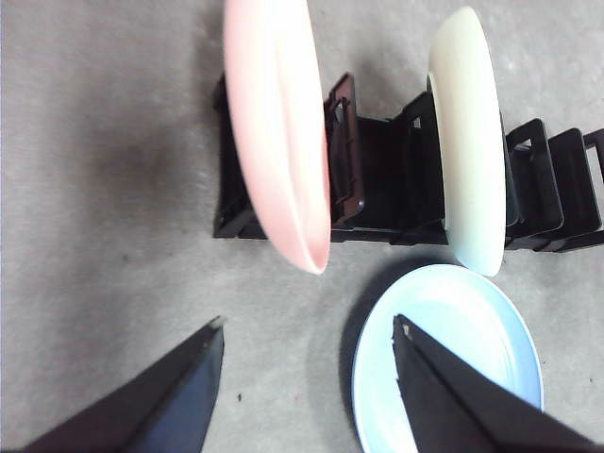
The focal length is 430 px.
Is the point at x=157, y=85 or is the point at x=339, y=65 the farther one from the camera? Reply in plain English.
The point at x=339, y=65.
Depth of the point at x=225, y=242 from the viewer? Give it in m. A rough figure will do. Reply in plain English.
Maybe 0.32 m.
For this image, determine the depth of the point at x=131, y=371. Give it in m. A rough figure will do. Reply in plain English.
Maybe 0.27 m.
